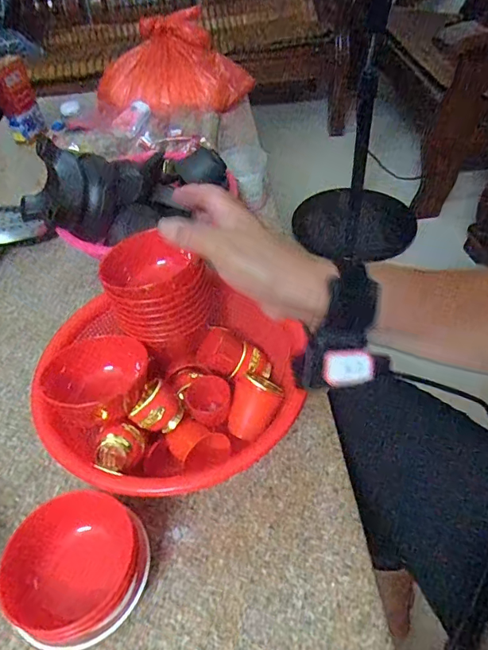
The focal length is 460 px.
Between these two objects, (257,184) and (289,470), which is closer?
(289,470)

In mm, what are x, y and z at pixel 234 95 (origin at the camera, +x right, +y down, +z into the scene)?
(-21, -529, 1065)

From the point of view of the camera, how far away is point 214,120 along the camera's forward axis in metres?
0.931

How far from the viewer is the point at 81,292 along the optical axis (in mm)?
671

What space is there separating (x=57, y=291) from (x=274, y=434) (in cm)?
44.0

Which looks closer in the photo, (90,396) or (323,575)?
(323,575)

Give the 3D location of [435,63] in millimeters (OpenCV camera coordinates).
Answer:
(583, -794, 1408)

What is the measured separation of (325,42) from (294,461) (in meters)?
1.755

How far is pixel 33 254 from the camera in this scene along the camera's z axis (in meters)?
0.743

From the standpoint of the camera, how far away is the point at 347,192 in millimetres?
1555

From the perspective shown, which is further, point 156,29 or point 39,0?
point 39,0

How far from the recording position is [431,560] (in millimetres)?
440

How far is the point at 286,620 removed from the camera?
374 mm

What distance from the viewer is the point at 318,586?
389 mm

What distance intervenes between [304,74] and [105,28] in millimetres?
1128

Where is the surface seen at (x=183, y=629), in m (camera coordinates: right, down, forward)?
(-0.049, 0.247, 0.373)

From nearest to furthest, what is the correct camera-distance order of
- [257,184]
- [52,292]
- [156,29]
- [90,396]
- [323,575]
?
1. [323,575]
2. [90,396]
3. [52,292]
4. [257,184]
5. [156,29]

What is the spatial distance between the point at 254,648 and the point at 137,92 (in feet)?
3.407

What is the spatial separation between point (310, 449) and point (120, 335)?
0.749ft

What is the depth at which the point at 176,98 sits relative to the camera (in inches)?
39.77

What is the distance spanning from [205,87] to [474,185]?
0.862m

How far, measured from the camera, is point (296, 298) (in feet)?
1.069

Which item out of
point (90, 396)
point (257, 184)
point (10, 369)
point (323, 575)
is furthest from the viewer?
point (257, 184)
